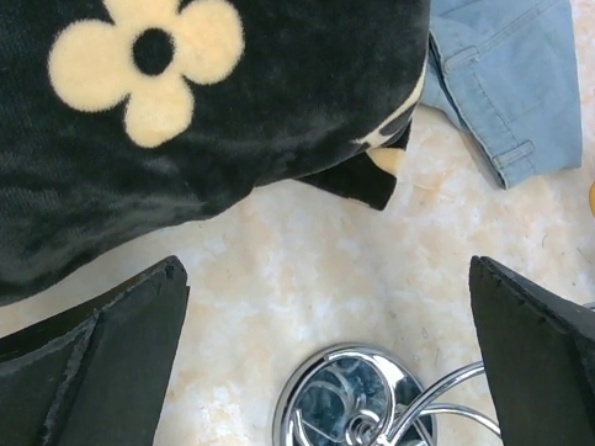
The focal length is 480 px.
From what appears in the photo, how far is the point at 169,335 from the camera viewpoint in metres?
0.14

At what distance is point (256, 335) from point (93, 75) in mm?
264

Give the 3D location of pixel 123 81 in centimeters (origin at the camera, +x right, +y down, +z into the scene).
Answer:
(-9.2, -7.5, 25.8)

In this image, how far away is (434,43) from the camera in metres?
0.51

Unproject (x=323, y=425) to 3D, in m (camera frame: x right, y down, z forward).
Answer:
(0.022, 0.170, 0.408)

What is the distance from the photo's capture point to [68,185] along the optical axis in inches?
11.19

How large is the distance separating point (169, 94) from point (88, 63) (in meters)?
0.04

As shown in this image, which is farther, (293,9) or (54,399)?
(293,9)

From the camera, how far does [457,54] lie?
518 millimetres

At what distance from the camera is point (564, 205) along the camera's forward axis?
548 mm

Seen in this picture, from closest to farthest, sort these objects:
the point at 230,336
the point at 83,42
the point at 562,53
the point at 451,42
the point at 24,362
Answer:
the point at 24,362, the point at 83,42, the point at 230,336, the point at 451,42, the point at 562,53

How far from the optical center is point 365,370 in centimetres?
42.9

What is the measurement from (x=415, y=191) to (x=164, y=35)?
326 mm

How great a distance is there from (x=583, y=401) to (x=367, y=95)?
0.30m

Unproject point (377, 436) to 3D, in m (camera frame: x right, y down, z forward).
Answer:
(0.066, 0.174, 0.393)

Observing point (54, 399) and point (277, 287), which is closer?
point (54, 399)

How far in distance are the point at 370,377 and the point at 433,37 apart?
0.35 meters

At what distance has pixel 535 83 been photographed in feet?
1.80

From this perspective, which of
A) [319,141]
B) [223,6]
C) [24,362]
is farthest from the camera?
[319,141]

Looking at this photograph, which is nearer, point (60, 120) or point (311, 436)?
point (60, 120)

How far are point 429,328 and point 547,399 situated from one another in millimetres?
393

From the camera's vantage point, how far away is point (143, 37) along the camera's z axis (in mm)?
251

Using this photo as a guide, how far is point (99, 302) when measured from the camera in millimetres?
109
